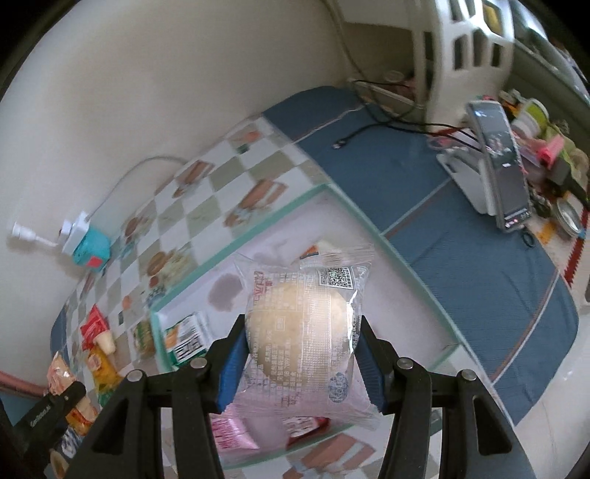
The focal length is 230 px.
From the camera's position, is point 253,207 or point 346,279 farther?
point 253,207

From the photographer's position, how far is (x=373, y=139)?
0.302m

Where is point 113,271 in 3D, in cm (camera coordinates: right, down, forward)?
(-40.2, 2.5, 36.9)

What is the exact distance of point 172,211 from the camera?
368 millimetres

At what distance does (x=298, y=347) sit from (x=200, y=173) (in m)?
0.403

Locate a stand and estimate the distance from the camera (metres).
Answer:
(478, 189), 0.221 metres

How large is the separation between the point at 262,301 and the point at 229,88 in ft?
1.497

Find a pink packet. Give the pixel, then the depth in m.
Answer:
(229, 431), 0.167 m

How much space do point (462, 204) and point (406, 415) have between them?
275 mm

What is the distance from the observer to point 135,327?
10.50 inches

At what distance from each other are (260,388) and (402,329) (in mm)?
160

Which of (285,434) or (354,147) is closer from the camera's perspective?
(285,434)

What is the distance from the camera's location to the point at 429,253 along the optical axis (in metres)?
0.218

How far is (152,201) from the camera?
404 mm

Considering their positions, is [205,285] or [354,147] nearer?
[205,285]

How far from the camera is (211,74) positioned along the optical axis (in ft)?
0.990

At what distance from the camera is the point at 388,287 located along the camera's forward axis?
215 millimetres

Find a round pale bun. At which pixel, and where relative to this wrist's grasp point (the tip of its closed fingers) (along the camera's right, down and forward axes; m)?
(304, 328), offset (0.001, -0.007, -0.035)

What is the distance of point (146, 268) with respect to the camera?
33.1 centimetres

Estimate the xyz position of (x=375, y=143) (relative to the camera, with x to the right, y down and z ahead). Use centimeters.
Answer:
(11.6, -17.7, 29.8)
